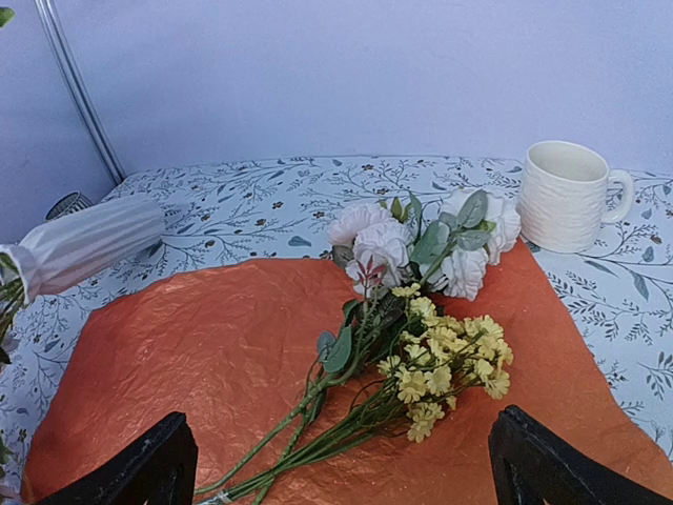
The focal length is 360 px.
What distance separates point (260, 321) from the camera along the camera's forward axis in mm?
316

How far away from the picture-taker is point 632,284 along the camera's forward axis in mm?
267

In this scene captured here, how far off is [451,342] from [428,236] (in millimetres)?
93

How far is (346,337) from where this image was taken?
0.253 metres

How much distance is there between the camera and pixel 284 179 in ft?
1.797

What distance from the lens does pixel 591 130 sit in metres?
0.396

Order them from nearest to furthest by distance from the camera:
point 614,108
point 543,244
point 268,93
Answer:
point 543,244
point 614,108
point 268,93

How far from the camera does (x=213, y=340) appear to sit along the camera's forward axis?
30.1 centimetres

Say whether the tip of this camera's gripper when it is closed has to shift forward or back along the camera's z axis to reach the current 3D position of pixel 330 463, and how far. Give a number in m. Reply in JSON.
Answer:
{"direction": "forward", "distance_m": 0.125}

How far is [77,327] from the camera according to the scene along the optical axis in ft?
1.243

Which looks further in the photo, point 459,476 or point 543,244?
point 543,244

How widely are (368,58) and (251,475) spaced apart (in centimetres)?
49.6

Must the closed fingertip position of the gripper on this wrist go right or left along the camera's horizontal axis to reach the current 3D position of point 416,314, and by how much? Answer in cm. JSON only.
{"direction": "right", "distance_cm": 5.3}

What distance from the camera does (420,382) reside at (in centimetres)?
20.6

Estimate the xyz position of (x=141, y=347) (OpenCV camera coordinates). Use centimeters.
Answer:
(-19.7, 9.7, 31.3)

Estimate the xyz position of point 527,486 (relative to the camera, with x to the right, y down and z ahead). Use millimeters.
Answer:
(52, 64, 73)

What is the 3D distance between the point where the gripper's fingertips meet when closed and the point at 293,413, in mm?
159

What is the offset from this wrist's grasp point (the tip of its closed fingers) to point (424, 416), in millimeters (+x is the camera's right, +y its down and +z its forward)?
(56, 57, 123)

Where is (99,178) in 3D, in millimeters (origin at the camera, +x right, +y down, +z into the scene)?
(-588, -178, 735)

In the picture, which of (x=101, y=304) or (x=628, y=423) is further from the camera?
(x=101, y=304)

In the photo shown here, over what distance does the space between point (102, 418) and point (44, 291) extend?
16.0cm

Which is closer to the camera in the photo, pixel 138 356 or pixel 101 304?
pixel 138 356

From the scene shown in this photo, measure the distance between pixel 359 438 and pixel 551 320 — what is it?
0.617 ft

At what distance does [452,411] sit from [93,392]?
34.1 cm

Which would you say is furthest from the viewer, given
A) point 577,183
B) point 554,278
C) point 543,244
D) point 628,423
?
point 543,244

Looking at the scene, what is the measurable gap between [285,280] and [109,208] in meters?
0.264

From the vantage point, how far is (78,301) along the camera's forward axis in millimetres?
423
